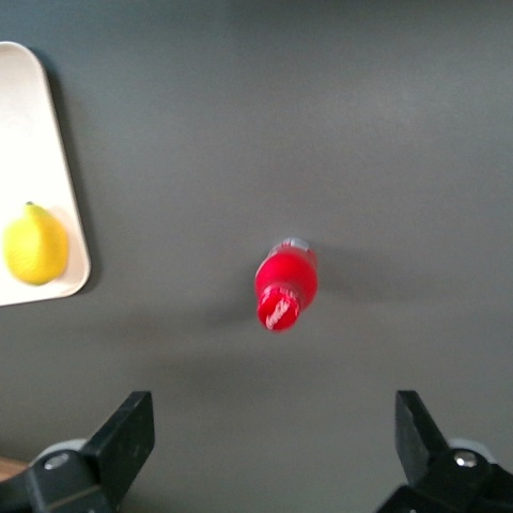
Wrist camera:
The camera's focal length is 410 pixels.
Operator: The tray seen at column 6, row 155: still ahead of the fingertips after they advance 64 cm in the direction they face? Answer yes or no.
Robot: No.
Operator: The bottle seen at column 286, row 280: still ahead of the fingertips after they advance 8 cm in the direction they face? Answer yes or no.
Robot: Yes.
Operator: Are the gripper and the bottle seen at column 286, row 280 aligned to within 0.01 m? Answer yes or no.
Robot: No.
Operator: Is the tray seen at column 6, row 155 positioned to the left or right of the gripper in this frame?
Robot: Left, no doubt.
